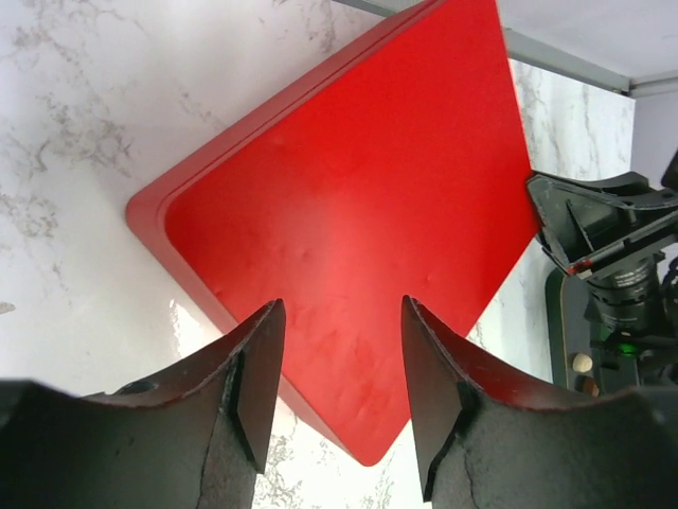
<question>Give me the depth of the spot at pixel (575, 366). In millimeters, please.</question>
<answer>597 millimeters from the camera.</answer>
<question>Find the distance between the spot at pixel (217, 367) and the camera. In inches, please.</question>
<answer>Maybe 3.4 inches.</answer>
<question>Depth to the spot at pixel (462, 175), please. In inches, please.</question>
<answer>Its depth is about 10.7 inches.</answer>
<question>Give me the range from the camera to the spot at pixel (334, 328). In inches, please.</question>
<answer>Somewhere near 8.6 inches.</answer>
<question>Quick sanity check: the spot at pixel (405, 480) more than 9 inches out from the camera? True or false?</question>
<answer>True.</answer>
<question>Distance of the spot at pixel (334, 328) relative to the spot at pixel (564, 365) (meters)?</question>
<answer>The distance is about 0.449 meters.</answer>
